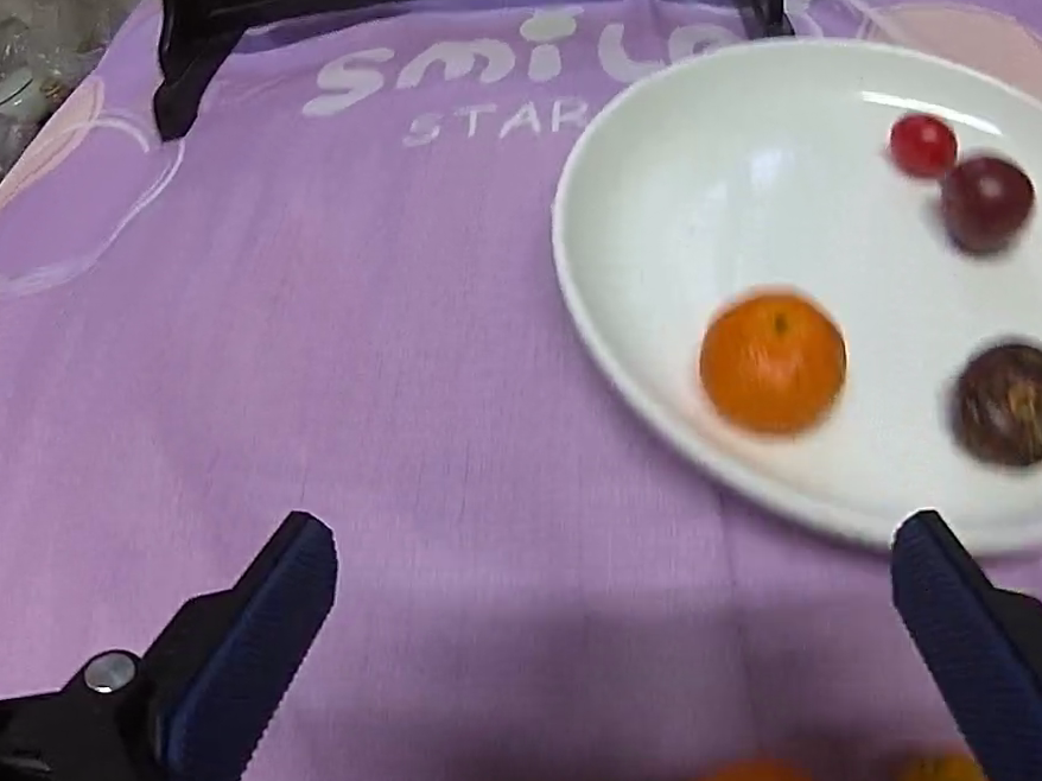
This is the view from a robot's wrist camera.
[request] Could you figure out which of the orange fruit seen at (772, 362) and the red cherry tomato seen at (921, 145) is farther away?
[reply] The red cherry tomato.
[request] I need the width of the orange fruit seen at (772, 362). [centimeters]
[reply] 4.3 centimetres.
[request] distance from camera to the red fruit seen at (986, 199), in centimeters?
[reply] 25.9 centimetres.
